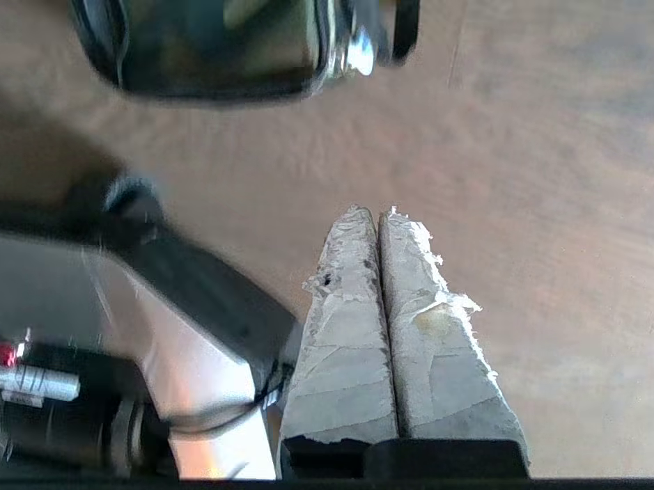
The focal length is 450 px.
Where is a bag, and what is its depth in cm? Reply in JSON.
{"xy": [177, 49], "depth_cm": 36.7}
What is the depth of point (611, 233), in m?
0.529
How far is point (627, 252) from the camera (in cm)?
53.5
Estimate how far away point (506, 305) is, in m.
0.583
